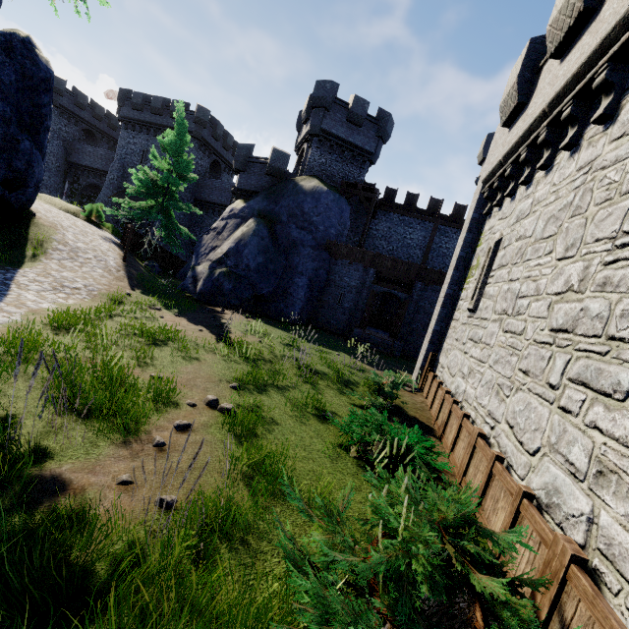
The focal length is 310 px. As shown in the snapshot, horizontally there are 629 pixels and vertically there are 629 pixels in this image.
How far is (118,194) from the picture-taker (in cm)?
3616

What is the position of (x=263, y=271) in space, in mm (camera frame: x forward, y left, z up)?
(19312, 3108, 2625)

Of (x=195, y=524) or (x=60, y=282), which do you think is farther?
(x=60, y=282)

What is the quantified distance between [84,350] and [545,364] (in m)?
8.80

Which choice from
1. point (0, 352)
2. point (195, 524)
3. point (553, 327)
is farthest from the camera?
point (0, 352)

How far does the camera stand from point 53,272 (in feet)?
40.8

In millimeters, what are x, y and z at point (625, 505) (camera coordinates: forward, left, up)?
(3014, -2981, -1832)

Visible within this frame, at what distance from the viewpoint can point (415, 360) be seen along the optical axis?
19.6 metres

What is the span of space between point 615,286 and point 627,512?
104 inches

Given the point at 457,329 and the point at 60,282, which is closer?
the point at 457,329

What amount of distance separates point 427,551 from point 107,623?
2.59 m

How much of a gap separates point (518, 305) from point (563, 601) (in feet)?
16.6

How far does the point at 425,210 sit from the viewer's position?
89.7 feet

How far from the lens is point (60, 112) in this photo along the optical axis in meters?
39.1

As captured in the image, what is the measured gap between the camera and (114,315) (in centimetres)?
1053

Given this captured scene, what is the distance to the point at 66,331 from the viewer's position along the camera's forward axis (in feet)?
26.1

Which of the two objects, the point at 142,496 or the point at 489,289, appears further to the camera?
the point at 489,289

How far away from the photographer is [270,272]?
19469mm

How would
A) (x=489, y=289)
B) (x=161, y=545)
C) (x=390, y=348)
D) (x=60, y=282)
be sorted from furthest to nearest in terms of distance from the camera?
1. (x=390, y=348)
2. (x=60, y=282)
3. (x=489, y=289)
4. (x=161, y=545)

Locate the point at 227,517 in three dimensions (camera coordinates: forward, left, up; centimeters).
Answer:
(367, 101, -237)

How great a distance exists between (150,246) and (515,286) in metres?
24.4

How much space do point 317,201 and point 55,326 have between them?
1736 cm

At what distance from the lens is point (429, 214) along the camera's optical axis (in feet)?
89.5
